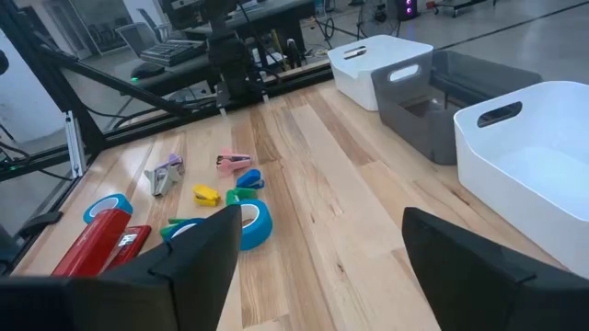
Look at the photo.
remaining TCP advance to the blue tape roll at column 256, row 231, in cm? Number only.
19.3
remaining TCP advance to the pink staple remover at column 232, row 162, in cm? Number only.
36.8
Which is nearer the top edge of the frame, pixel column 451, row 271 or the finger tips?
the finger tips
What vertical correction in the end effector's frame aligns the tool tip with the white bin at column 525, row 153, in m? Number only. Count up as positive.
-0.055
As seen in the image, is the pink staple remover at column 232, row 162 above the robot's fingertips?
yes
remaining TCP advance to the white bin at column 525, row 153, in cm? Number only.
24.7
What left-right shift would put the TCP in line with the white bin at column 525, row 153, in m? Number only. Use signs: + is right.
0.266
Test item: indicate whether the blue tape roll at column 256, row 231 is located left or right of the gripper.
left
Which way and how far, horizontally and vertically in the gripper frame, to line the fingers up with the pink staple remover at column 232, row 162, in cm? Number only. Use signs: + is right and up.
(-11.4, -11.0)
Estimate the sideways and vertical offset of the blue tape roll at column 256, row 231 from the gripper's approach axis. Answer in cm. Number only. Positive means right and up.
(-5.4, -12.9)
